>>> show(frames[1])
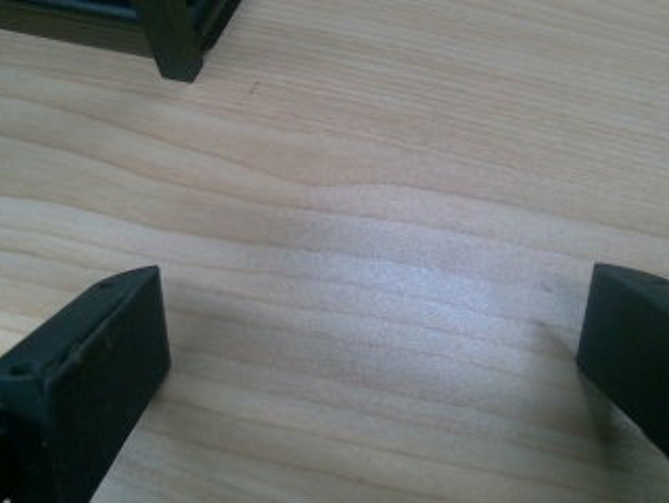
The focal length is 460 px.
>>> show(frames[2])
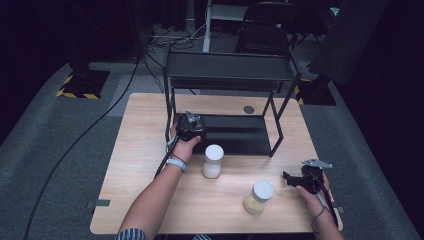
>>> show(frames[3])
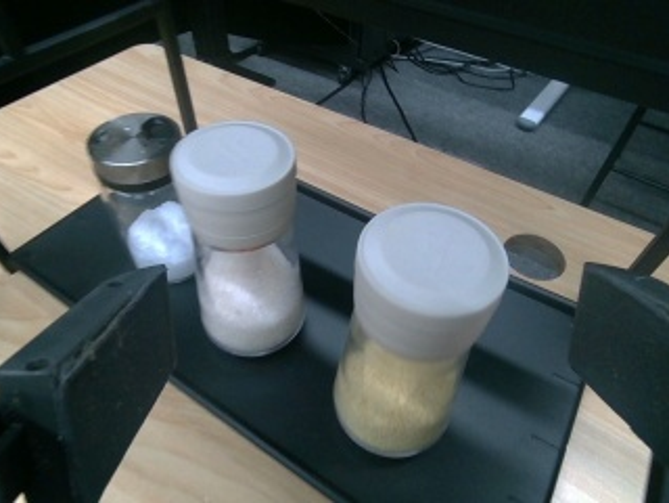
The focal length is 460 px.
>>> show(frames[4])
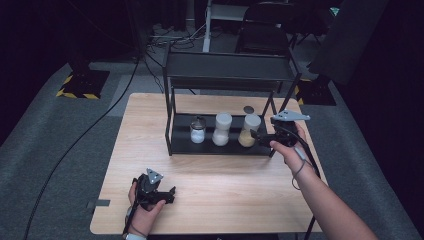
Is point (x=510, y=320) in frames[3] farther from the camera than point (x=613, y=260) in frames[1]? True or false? True
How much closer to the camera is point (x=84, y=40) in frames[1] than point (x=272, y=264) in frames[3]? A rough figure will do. 14 centimeters
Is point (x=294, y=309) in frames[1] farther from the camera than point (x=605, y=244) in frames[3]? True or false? False
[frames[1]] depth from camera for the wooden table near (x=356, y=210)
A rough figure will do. 8 centimeters
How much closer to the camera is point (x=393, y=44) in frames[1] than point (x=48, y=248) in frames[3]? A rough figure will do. 24 centimeters
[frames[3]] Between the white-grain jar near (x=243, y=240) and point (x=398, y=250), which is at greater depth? The white-grain jar near (x=243, y=240)
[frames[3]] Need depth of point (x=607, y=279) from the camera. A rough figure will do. 8 centimeters
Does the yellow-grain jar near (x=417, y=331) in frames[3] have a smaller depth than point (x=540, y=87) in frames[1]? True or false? False
